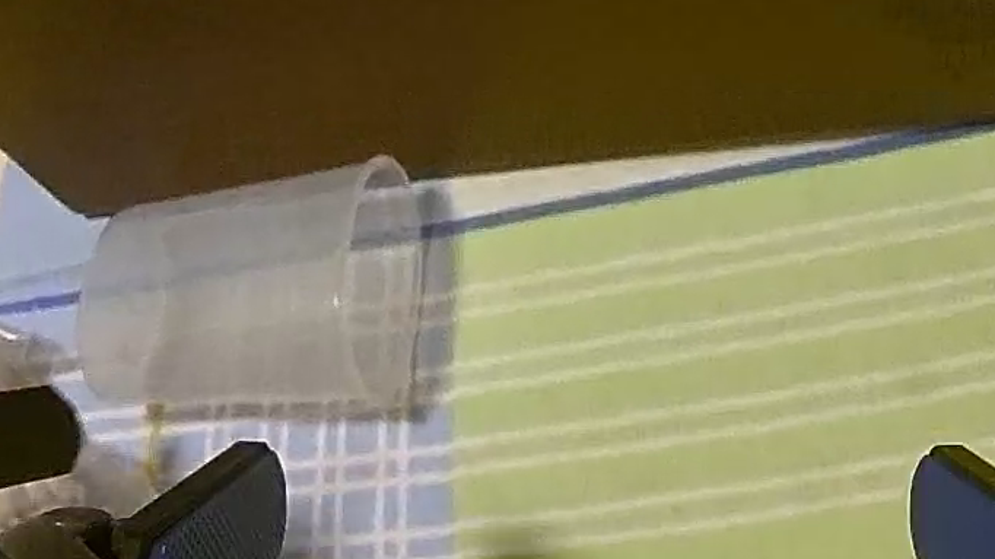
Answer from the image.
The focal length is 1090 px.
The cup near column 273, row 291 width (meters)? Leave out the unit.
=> 0.047
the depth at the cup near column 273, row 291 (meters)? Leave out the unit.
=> 0.215
